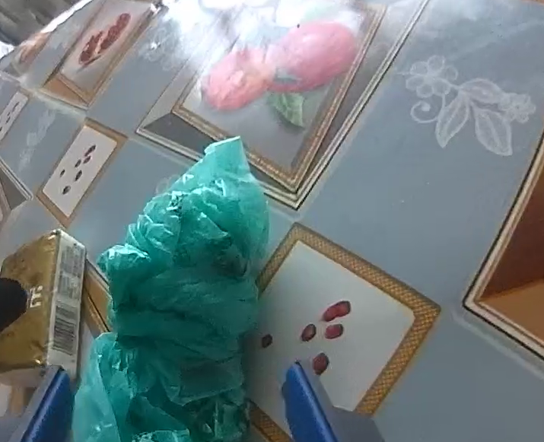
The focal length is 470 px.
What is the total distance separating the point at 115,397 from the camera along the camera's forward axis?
0.12m

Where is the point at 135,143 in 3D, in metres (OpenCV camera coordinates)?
(-0.074, -0.043, 0.245)

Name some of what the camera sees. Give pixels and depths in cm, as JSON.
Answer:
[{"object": "green bag", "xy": [183, 323], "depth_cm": 13.9}, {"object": "gold pack", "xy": [46, 309], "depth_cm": 19.7}]

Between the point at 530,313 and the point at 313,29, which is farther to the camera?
the point at 313,29

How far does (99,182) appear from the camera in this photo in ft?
0.81

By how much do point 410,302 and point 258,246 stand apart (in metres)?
0.05

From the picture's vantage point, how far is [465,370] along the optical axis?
118mm

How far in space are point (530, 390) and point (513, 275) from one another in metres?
0.03

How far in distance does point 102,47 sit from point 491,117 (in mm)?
296

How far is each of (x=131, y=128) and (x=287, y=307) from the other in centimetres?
15.4

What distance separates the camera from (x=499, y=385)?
4.38 inches

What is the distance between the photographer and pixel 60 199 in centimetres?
26.0

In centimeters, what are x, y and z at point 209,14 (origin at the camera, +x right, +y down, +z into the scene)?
(-3.4, -12.9, 26.8)

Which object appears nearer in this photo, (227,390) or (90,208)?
(227,390)

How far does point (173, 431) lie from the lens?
0.12 metres

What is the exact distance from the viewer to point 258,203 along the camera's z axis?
159 millimetres

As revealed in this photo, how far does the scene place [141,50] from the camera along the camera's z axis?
0.29m

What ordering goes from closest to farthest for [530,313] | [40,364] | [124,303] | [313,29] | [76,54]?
[530,313]
[124,303]
[40,364]
[313,29]
[76,54]
